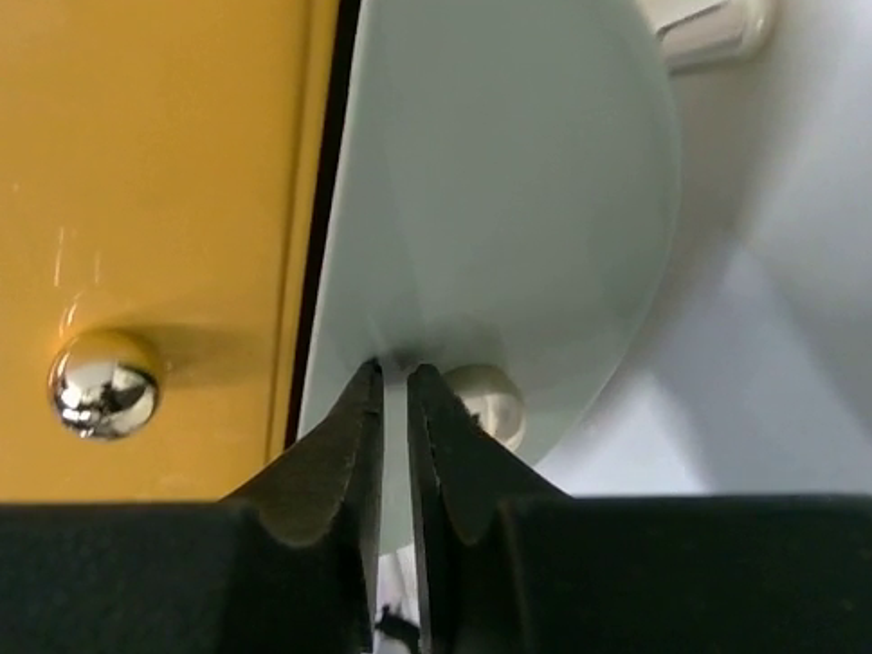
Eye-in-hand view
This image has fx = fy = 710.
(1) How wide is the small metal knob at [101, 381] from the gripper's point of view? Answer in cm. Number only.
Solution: 2.1
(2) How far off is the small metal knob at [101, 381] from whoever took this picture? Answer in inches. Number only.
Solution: 5.5
